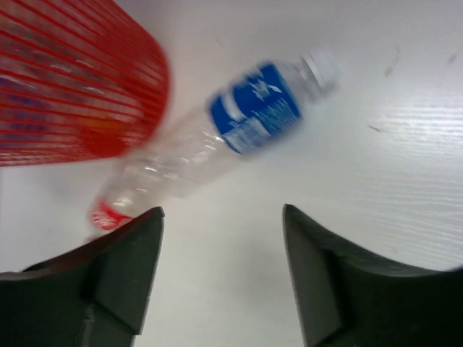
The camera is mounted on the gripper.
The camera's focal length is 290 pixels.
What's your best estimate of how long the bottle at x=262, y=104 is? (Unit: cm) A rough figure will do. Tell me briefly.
End to end, the bottle at x=262, y=104 spans about 30 cm.
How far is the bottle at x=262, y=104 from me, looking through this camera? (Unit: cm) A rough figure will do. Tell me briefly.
The depth of the bottle at x=262, y=104 is 23 cm.
